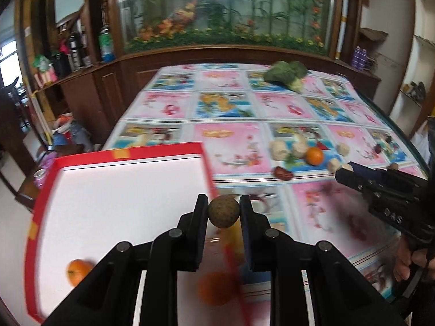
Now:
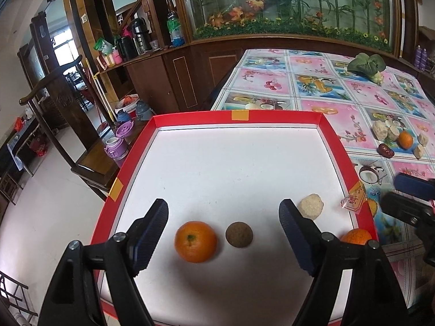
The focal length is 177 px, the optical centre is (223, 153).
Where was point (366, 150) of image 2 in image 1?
[257, 175]
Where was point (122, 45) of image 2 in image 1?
[57, 61]
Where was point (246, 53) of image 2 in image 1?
[158, 72]
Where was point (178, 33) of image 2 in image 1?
[109, 48]
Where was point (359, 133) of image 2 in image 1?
[253, 155]
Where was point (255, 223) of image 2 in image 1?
hidden
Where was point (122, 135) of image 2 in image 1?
[47, 167]
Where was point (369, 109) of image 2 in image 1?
[275, 123]
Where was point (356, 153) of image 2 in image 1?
[242, 181]
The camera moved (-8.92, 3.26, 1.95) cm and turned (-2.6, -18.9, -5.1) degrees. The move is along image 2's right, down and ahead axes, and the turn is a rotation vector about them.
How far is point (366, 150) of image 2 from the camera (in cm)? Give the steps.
Match in image 1: (257, 175)
Lens distortion: too large to triangulate
Depth ≈ 19.8 cm
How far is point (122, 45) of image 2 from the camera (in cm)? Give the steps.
Match in image 1: (57, 61)
Lens distortion: too large to triangulate
Depth ≈ 110.3 cm
